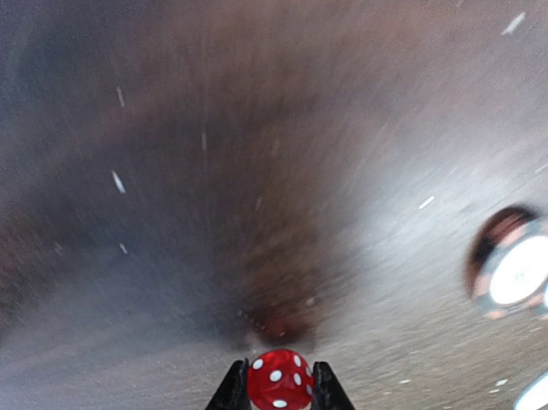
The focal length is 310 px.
From this vantage point, how far off is the surface at 501,125 in metres? Answer in a sentence.
Answer:
The depth is 0.069 m.
Depth to the surface at 402,104, please. Use metres. Answer in a sentence.
Answer:
The surface at 402,104 sits about 0.069 m away.
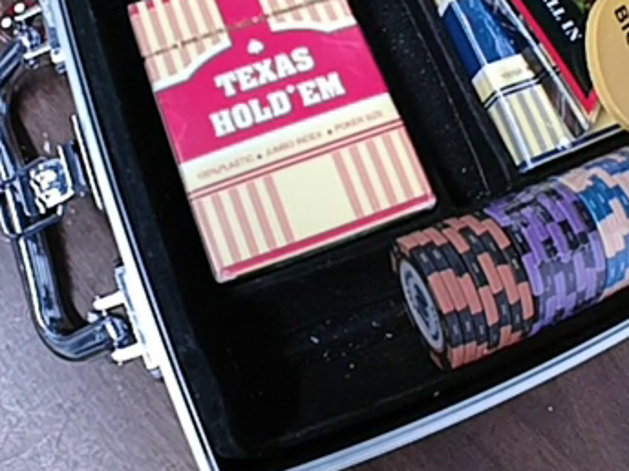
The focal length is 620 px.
From this vantage point, how far off is the surface at 448,247 in metres? Answer in a sentence.
Answer:
The depth is 0.158 m.
Depth to the surface at 103,146, please. Use metres. Answer in a sentence.
Answer:
The surface at 103,146 sits about 0.163 m away.
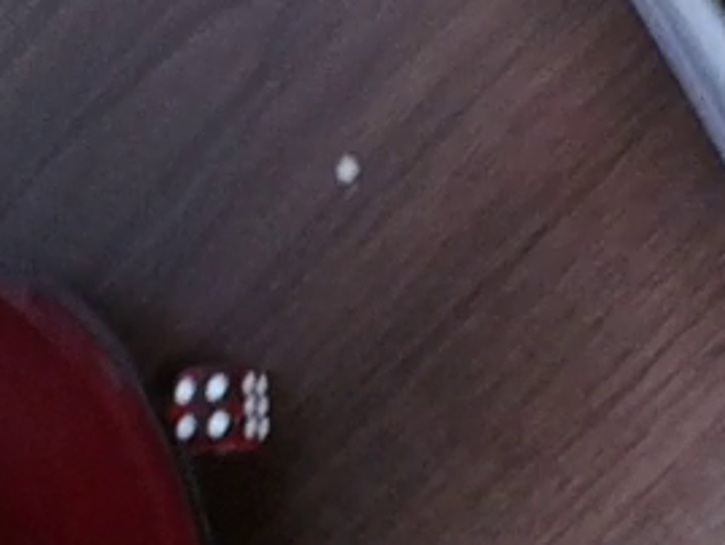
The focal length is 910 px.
From this vantage point, how far off is the surface at 516,524 in metres? Answer in a sentence.
Answer:
The depth is 0.164 m.
Depth to the surface at 672,144, please. Use metres. Answer in a sentence.
Answer:
The surface at 672,144 sits about 0.169 m away.
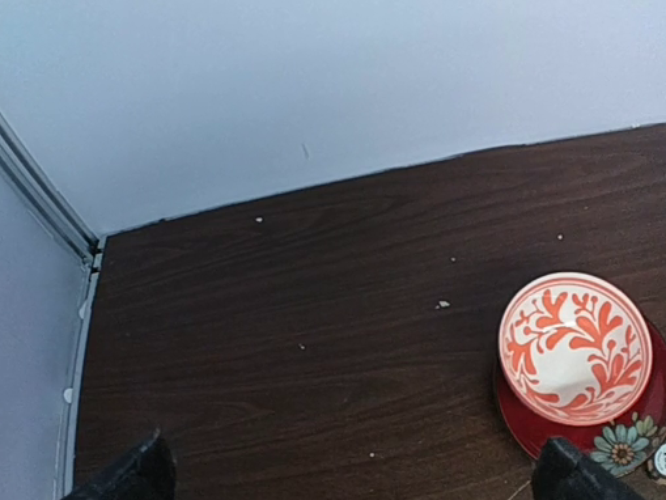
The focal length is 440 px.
From this vantage point, how far off is the surface at 33,21 in metres? Answer in a sentence.
Answer:
The depth is 0.295 m.
Depth to the surface at 357,8, please. Use metres. Answer in a sentence.
Answer:
The surface at 357,8 sits about 0.342 m away.
